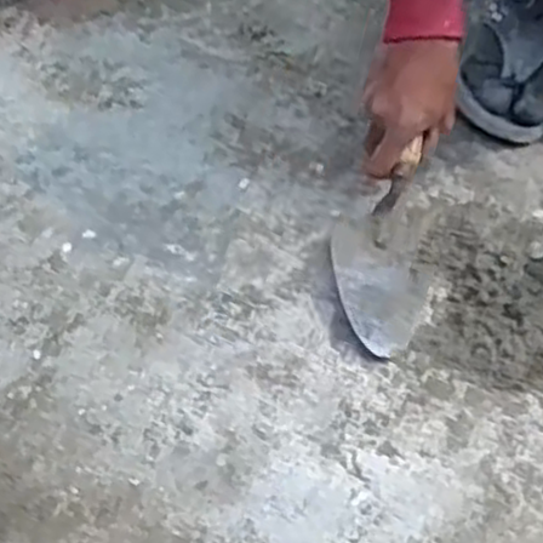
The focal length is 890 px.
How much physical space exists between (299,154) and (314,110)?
0.083 metres

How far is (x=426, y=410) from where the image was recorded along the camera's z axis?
76.4 centimetres

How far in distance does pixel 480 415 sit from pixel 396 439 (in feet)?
0.246

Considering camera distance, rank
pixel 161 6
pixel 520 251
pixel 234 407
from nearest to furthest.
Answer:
pixel 234 407 < pixel 520 251 < pixel 161 6

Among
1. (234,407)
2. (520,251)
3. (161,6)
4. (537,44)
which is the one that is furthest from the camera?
(161,6)

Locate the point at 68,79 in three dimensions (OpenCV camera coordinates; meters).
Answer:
(-0.242, -0.227, 1.068)

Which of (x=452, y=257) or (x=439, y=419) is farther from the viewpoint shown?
(x=452, y=257)

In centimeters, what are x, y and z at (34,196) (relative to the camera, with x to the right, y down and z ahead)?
(-25.1, -7.9, 93.6)

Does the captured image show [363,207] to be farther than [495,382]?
Yes

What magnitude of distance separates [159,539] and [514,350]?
0.344 m

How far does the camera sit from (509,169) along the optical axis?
0.964m

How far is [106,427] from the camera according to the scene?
2.418 ft

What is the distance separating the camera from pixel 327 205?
92.3 centimetres

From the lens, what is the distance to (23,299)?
0.835 meters

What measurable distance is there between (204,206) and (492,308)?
300 mm

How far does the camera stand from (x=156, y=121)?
3.346 ft

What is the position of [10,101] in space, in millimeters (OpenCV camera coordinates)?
(-308, -200, 1046)

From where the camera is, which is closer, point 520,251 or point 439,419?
point 439,419

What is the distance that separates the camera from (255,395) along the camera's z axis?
2.516 feet

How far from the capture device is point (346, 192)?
37.50 inches

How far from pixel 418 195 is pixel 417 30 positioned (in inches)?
6.35

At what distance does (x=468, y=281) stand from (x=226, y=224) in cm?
23.9

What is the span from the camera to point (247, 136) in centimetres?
100.2
